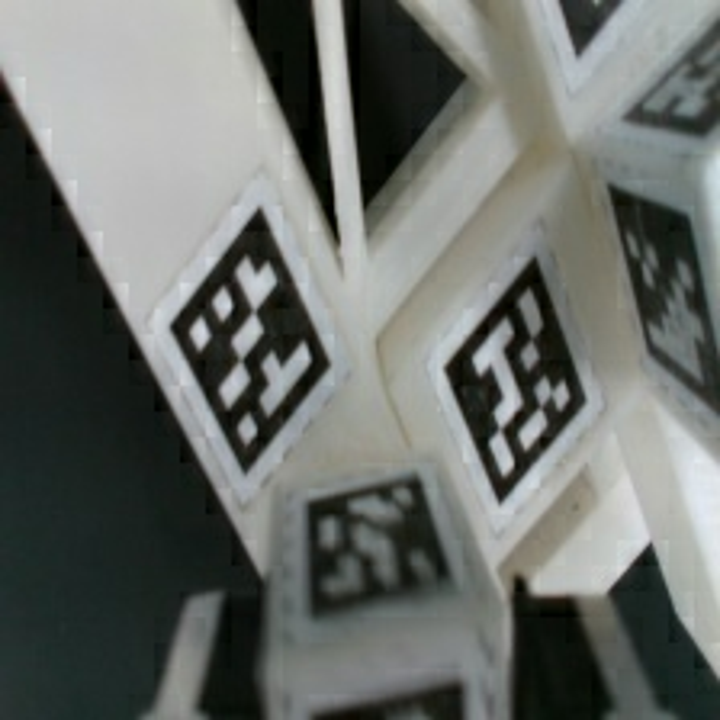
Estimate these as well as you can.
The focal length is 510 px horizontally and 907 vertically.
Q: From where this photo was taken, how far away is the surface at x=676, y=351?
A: Close to 8.1 centimetres.
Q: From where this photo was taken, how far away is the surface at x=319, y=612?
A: Close to 6.4 centimetres.
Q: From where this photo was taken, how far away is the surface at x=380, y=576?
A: Close to 6.6 centimetres.
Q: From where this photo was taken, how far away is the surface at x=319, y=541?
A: Close to 7.2 centimetres.
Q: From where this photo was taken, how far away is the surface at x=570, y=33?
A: Close to 8.6 centimetres.
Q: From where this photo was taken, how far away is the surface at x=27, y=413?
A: Close to 18.9 centimetres.
